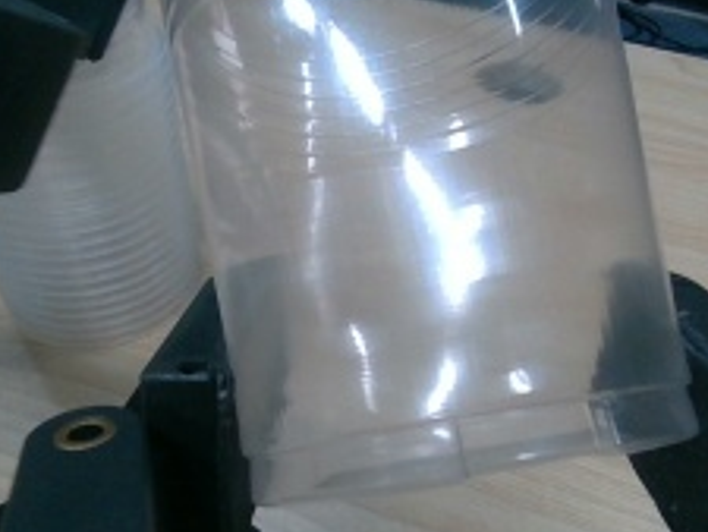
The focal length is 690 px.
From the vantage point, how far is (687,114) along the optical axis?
373 mm

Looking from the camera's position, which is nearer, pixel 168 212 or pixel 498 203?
pixel 498 203

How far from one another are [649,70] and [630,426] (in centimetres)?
39.0

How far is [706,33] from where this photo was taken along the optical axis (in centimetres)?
186.0

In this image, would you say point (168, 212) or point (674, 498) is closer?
point (674, 498)

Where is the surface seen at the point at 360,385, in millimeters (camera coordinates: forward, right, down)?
(73, 1, 13)

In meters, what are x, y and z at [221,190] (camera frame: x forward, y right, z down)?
(0.079, -0.015, -0.009)

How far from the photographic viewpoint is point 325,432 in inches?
2.89

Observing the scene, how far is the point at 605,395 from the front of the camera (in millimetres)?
73

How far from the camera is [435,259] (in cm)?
7.4

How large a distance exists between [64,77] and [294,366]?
0.146 feet

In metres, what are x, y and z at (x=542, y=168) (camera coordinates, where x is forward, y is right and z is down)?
(0.076, 0.021, -0.011)

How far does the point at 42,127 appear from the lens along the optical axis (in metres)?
0.084

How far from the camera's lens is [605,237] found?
0.251 feet

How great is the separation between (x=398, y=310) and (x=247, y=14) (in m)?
0.037

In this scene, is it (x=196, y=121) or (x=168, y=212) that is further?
(x=168, y=212)

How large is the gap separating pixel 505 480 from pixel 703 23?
81.85 inches

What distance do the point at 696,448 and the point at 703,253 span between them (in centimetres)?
23.8

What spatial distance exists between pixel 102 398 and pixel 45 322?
3.3 cm

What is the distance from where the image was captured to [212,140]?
0.080 m

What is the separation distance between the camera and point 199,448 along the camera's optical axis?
7.4 centimetres
